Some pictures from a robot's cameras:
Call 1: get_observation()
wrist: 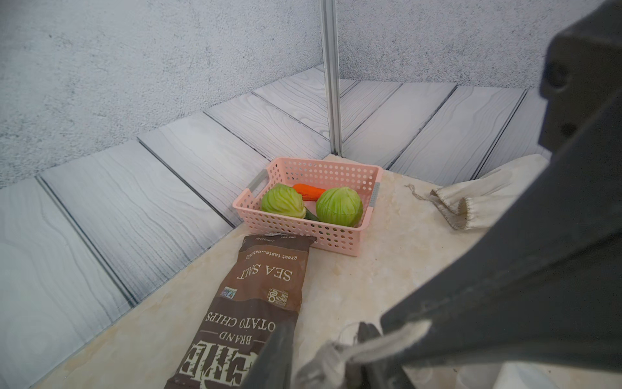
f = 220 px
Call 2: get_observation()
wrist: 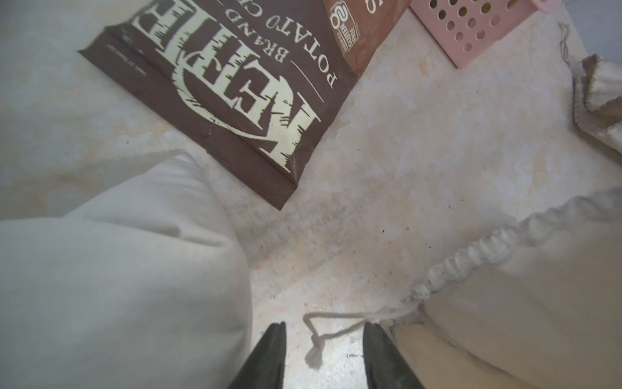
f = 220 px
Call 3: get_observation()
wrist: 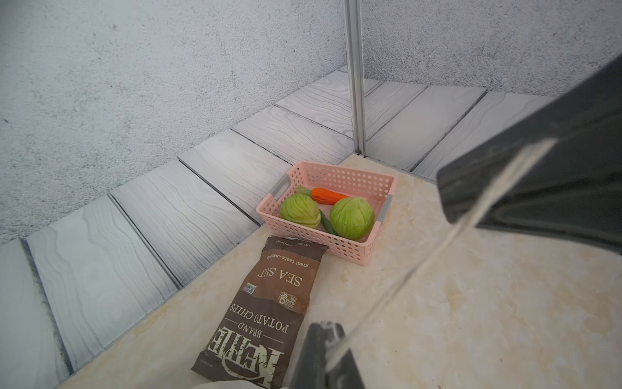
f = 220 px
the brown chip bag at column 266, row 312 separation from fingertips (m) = 0.32
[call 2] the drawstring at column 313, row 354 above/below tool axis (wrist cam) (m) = 0.09 down
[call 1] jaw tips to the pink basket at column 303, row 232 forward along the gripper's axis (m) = 0.28
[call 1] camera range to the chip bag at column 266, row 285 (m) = 0.35
